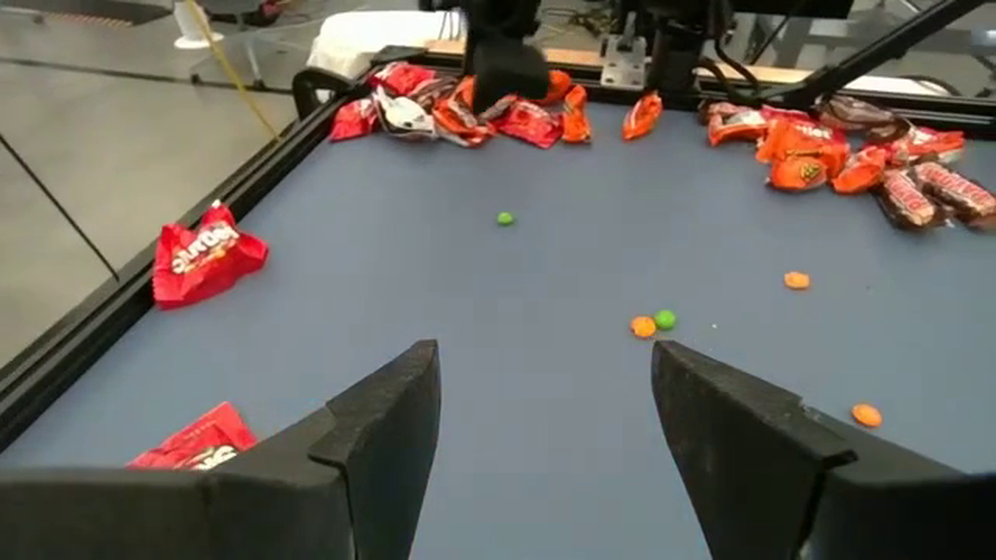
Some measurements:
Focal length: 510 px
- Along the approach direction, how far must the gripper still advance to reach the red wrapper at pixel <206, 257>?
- 24.2 centimeters
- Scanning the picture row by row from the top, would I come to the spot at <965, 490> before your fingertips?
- no
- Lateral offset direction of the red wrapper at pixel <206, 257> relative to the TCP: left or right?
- left
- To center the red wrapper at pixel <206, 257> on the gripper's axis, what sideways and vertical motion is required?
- 22.0 centimeters left; 4.7 centimeters down
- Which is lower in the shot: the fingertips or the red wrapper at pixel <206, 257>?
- the fingertips
